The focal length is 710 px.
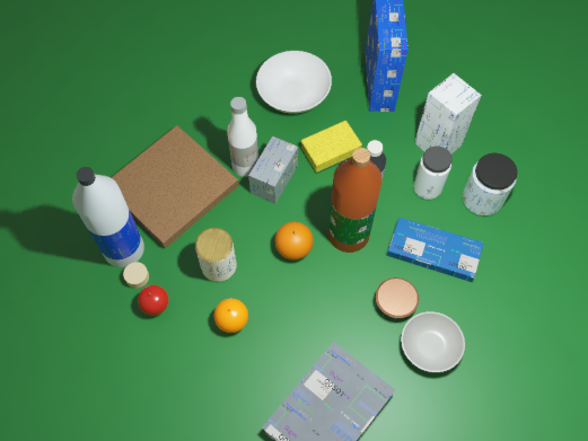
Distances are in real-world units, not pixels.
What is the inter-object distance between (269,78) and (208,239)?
480 mm

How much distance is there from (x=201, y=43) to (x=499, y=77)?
2.340 feet

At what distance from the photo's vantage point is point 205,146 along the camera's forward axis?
1.605 m

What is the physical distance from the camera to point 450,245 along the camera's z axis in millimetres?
1466

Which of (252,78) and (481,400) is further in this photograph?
(252,78)

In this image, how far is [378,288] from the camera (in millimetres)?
1415

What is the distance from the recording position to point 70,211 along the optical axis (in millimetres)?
1530

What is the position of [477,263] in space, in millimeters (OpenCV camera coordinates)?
(369, 87, 1448)

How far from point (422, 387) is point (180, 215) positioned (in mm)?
602

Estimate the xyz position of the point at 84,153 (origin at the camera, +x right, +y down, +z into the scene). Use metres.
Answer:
(-0.479, -0.152, 1.597)

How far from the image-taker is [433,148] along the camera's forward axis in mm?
1454

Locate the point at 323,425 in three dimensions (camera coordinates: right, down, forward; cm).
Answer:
(5.3, 37.6, 129.4)

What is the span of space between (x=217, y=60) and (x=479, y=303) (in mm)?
833

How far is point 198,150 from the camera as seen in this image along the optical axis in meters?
1.566

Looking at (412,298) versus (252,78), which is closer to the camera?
(412,298)

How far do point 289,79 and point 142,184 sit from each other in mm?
435

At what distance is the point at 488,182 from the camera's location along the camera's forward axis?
1420 mm

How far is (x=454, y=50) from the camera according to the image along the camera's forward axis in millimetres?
1725

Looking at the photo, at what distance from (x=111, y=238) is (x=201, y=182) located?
0.265 meters

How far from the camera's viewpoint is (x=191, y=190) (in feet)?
4.991
